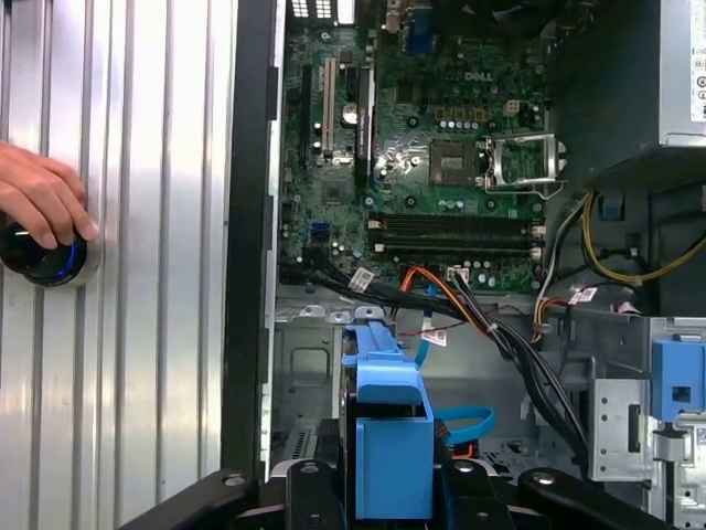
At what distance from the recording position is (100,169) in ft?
1.39

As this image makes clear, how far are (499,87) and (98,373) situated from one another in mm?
469

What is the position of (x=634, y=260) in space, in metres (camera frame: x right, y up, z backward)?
(0.272, 0.010, -0.414)

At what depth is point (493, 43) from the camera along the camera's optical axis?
0.41m

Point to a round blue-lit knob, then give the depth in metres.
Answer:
(44,252), 0.370 metres

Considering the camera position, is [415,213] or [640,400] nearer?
[640,400]

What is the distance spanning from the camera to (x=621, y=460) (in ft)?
0.84

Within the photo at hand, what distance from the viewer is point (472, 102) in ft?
1.34

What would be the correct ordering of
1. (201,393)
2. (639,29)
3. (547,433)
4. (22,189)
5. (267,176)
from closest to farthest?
(267,176) < (639,29) < (22,189) < (547,433) < (201,393)

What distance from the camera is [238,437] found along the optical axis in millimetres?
243

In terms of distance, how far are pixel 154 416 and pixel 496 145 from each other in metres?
0.41

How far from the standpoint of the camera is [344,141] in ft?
1.33

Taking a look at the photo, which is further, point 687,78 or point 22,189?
point 22,189

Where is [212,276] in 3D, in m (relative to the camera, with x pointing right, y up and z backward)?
(-0.133, -0.006, -0.421)

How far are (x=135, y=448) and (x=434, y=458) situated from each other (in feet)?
1.29

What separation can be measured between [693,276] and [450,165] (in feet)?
0.72

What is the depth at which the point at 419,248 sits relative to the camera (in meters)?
0.39

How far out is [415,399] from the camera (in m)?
0.12
